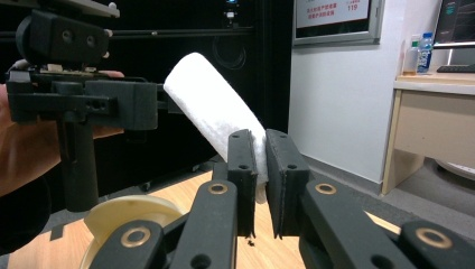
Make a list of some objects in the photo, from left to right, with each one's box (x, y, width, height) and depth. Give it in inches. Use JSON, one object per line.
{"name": "wooden desk", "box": [9, 173, 390, 96], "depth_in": 18.5}
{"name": "framed wall sign", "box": [294, 0, 90, 46], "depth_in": 61.4}
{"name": "wooden desk", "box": [382, 73, 93, 121], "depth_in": 47.6}
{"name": "plastic bottle", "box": [402, 35, 18, 41], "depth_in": 51.3}
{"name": "plastic bottle", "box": [417, 33, 15, 41], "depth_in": 49.5}

